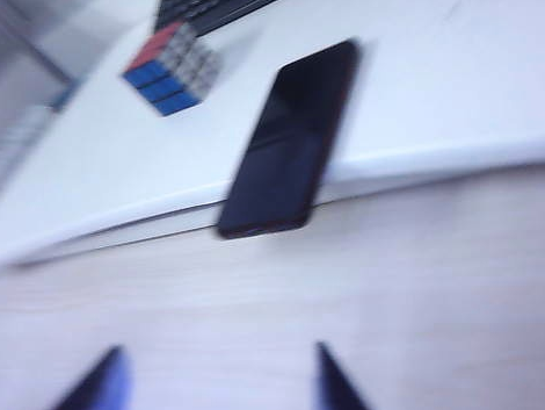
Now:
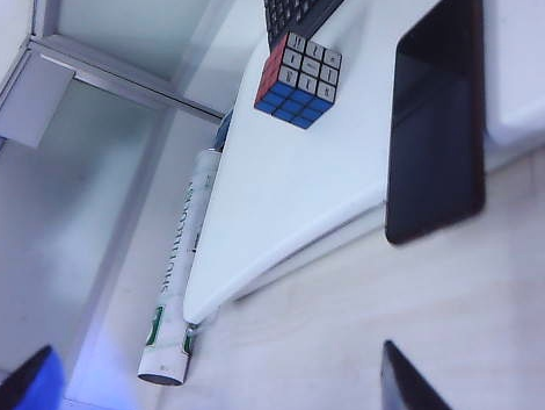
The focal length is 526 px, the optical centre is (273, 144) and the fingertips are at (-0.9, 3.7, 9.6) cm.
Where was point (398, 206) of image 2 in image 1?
[234, 205]
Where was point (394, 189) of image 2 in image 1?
[235, 191]
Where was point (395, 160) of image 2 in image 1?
[241, 174]
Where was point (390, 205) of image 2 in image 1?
[226, 204]
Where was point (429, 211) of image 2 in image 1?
[257, 219]
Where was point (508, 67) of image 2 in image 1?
[363, 119]
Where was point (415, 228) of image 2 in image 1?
[243, 228]
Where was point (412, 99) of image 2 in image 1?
[273, 130]
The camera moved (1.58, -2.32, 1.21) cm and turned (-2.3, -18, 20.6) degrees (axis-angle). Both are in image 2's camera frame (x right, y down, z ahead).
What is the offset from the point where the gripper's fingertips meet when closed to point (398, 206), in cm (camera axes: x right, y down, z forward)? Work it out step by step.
Same point in image 1: (234, 205)
Lens distortion: small
With the camera's turn undone = (234, 205) rotated by (2.3, 18, -20.6) degrees = (419, 165)
Shift in y = 165 - 206 = -41 px
Pixels from centre = 165 - 144 = 21 px
Depth = (focal length * move down - pixels from centre * move ahead) / shift = (526 * (-2.32) - 21 * 1.21) / (-41) = (-1220.32 - 25.41) / (-41) = -1245.73 / (-41) = 30.4 cm
Right of the camera = (x - centre x) * depth / focal length = (398 - 273) * 30.4 / 526 = 7.2 cm
Down from the camera = (y - centre y) * depth / focal length = (206 - 144) * 30.4 / 526 = 3.6 cm
From the fingertips = (right, down, depth) - fingertips = (7.2, 3.6, 30.4) - (-0.9, 3.7, 9.6) = (8.1, -0.1, 20.8) cm
Would closing now pinch that exact spot? no
